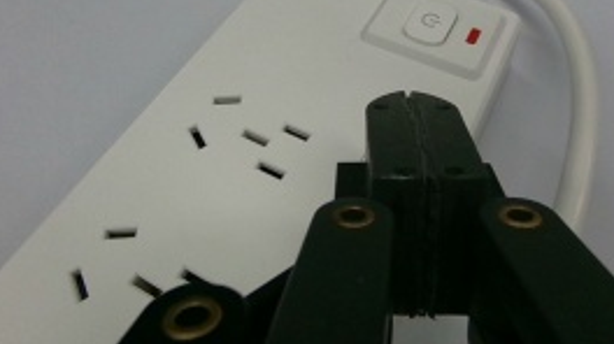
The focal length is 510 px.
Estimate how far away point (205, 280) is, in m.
0.11
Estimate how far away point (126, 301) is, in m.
0.11
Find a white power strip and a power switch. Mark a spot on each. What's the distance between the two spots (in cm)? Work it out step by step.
White power strip: pixel (203, 191), depth ≈ 12.7 cm
Power switch: pixel (431, 19), depth ≈ 15.5 cm
Offset in the image plane ≈ 7.7 cm
Depth offset = 15.5 − 12.7 = 2.8 cm
Distance = √(offset in the image plane² + depth offset²) = √(7.7² + 2.8²) = 8.2 cm
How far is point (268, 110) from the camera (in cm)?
14.0
